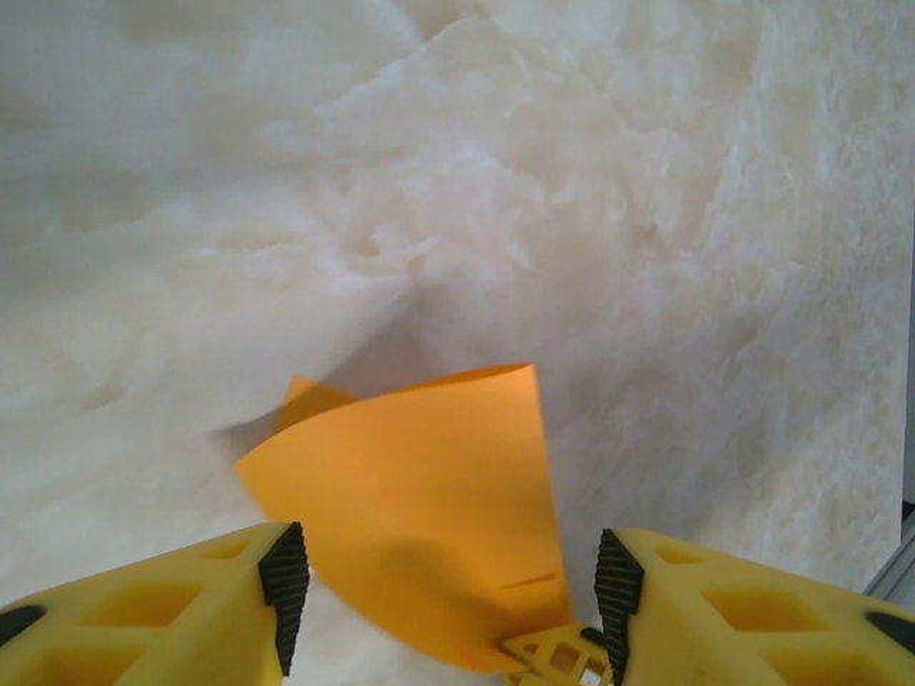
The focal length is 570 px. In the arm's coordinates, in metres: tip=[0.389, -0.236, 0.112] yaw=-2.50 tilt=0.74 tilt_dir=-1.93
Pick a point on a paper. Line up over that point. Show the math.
Paper: at (418, 485)
Where the gripper would land: (268, 446)
Error right in the image ≈ 0.046 m
Error up in the image ≈ -0.018 m
Image right, in the arm's axes = (cos(yaw), sin(yaw)) = (cos(-2.50), sin(-2.50)) = (-0.801, -0.598)
Image up, in the arm's axes = (-sin(yaw), cos(yaw)) = (0.598, -0.801)
Move = error right × image right + error up × image up = 0.046 × (-0.801, -0.598) + (-0.018) × (0.598, -0.801) = (-0.048, -0.013) m
Goal = tip + move = (0.389, -0.236) + (-0.048, -0.013) = (0.341, -0.249) m
Distance to move = √((-0.048)² + (-0.013)²) = 0.050 m
Already lined up (within 0.02 m)? 0.050 ≥ 0.02, so no
